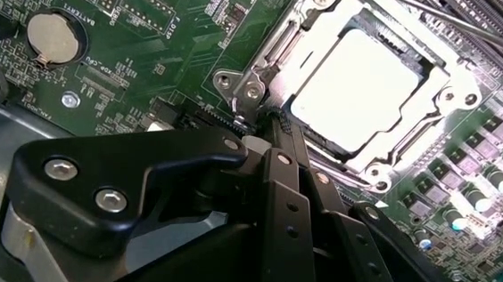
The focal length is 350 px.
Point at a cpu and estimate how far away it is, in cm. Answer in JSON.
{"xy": [354, 90], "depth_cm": 14.8}
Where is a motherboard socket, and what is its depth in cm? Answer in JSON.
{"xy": [265, 63], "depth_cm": 14.5}
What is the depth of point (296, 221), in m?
0.09
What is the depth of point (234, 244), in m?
0.08
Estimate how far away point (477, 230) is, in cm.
19.4
